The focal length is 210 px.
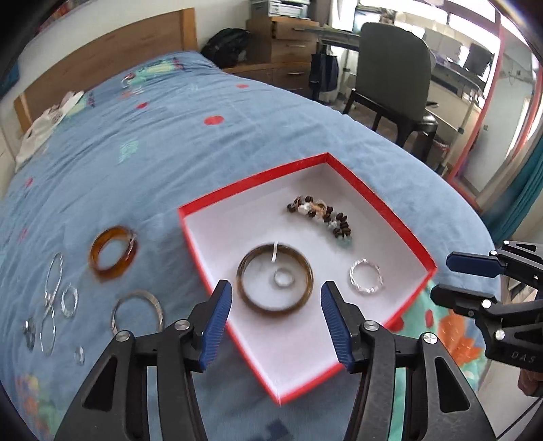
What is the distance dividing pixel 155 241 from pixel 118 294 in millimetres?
78

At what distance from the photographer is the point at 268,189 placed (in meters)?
0.26

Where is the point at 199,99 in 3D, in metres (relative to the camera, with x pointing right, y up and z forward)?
(-0.221, 0.380, 0.489)

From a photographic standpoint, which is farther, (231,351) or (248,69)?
(248,69)

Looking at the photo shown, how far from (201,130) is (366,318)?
42.2 centimetres

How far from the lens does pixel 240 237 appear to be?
22.7 centimetres

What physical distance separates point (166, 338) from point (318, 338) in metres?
0.15

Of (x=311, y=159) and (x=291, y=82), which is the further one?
(x=291, y=82)

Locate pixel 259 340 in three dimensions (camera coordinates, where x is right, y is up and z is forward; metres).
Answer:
(-0.014, -0.099, 0.170)

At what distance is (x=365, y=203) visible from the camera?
0.24m

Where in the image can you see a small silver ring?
(283,278)

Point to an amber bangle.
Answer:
(114,253)

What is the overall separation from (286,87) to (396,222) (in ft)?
5.63

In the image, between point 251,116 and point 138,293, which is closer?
point 138,293

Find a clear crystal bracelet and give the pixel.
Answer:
(366, 279)

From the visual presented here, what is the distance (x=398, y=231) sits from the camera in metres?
0.21

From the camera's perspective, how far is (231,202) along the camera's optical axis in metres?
0.24

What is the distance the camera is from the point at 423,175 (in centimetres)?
31.3

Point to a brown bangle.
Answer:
(249,302)

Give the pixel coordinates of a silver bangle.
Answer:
(137, 314)

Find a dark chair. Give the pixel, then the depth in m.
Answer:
(394,85), 0.664 m

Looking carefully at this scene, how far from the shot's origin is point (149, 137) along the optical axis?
366 millimetres

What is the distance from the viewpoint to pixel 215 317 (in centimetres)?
8.5
